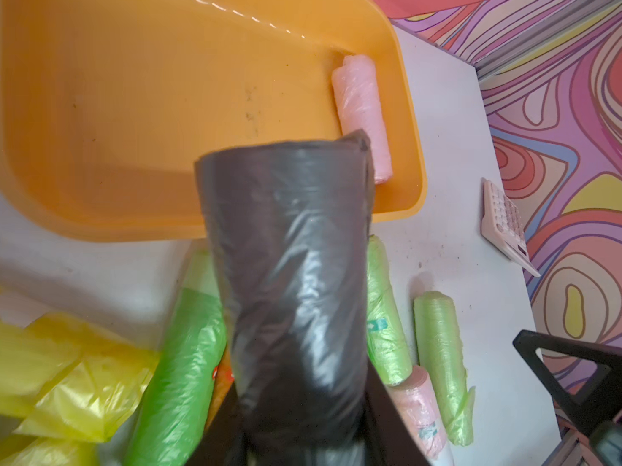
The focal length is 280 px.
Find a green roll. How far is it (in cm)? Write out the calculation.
Location: (168, 433)
Edge pixels: (160, 357), (212, 372)
Apparent size = √((212 - 160)² + (372 - 357)²) = 54 px
Physical size ≈ 3.6 cm
Depth = focal length × physical size / apparent size = 280 × 3.6 / 54 = 18.7 cm
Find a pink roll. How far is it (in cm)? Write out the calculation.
Location: (359, 111)
Edge pixels: (341, 123), (382, 116)
Apparent size = √((382 - 341)² + (123 - 116)²) = 42 px
Physical size ≈ 4.9 cm
Depth = focal length × physical size / apparent size = 280 × 4.9 / 42 = 32.7 cm
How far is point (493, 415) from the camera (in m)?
0.414
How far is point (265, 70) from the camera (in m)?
0.314
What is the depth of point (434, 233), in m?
0.427
